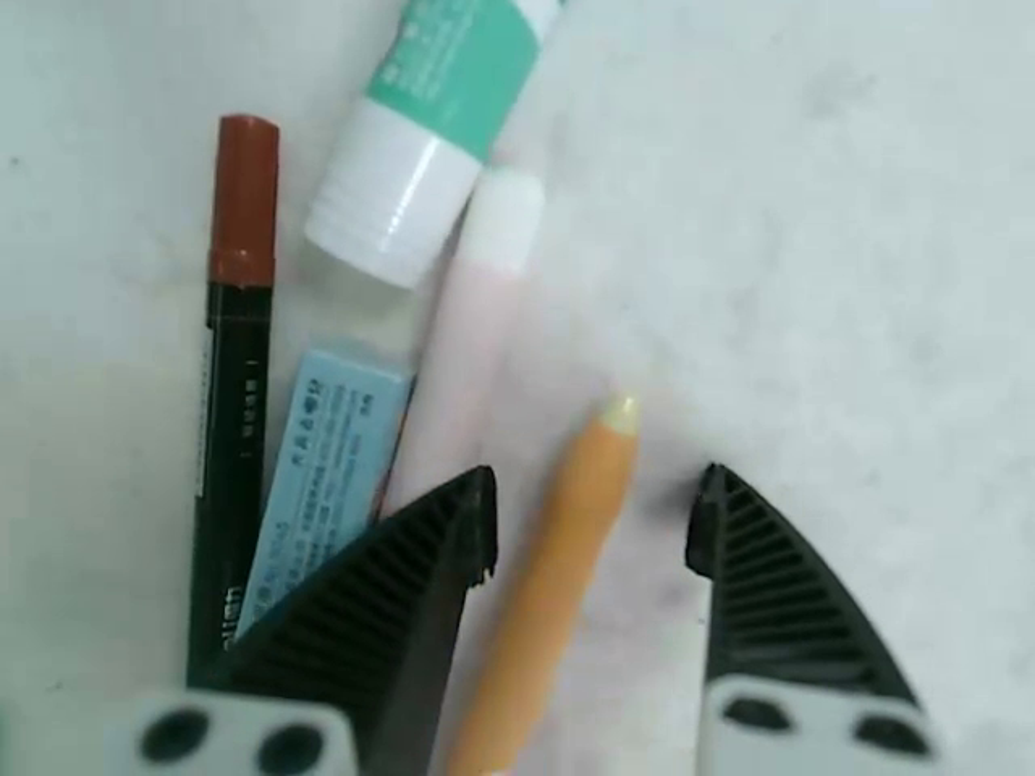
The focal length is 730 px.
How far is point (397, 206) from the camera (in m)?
0.12
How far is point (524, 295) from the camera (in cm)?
13.4
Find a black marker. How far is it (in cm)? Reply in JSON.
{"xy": [228, 421], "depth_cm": 13.5}
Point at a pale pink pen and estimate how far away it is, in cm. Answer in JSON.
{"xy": [461, 358], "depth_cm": 13.1}
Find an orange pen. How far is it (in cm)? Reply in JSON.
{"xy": [558, 600], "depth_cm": 13.9}
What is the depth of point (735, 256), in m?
0.13
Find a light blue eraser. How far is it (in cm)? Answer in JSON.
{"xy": [316, 461], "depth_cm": 13.2}
